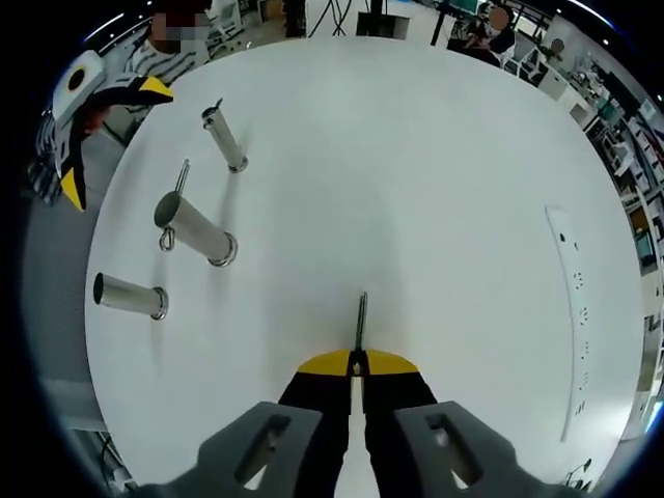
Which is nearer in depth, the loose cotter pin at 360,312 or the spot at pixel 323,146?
loose cotter pin at 360,312

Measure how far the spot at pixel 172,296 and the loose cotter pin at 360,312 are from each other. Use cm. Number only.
14.1

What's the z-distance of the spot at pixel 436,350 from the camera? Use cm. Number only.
12.3

